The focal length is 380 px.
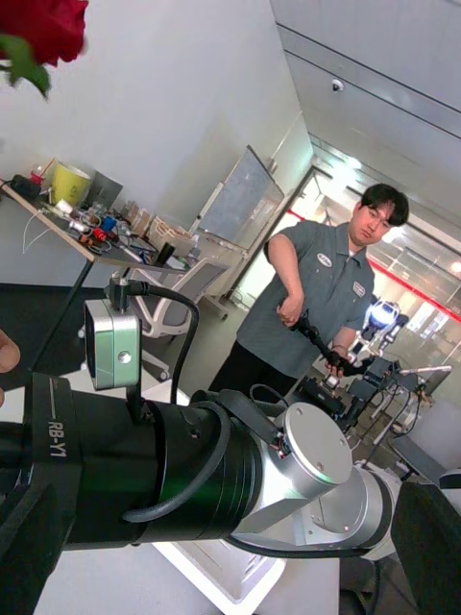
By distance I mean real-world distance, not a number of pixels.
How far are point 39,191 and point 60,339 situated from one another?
93.3cm

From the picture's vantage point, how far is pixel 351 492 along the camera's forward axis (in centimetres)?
32.9

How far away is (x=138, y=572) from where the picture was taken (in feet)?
1.789

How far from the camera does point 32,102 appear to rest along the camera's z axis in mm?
1978

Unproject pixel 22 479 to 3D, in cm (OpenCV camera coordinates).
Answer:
(-9.8, 8.2, 17.8)

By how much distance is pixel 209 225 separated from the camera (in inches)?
161.96

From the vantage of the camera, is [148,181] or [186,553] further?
[148,181]

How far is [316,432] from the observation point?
284 mm

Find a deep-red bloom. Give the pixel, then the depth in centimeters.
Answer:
[42,29], 13.9 centimeters

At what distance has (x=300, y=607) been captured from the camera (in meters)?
0.660

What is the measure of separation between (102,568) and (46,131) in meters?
2.287

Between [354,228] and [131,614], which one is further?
[354,228]

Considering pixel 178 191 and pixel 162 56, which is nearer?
pixel 162 56

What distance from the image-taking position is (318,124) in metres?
4.683

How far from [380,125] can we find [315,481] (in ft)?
14.474

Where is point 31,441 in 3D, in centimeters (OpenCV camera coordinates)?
(-9.5, 6.5, 18.0)

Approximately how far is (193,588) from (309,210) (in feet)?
18.317

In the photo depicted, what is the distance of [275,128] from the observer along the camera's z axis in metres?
4.307
